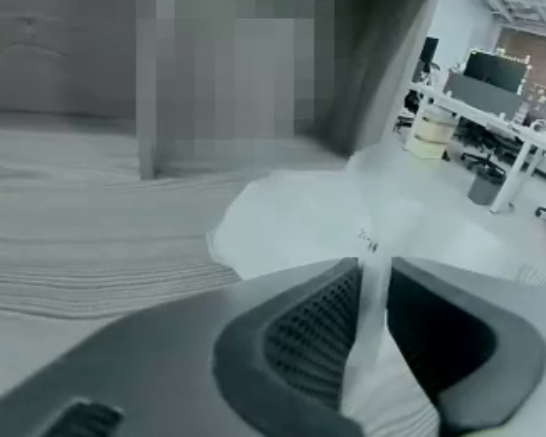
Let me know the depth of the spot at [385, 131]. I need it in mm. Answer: Approximately 276 mm
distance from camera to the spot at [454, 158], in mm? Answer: Approximately 2506 mm
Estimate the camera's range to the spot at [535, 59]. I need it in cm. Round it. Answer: Approximately 209 cm
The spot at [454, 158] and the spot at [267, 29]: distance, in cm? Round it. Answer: Approximately 317 cm
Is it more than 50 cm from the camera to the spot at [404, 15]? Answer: Nope
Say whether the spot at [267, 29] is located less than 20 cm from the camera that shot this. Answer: Nope
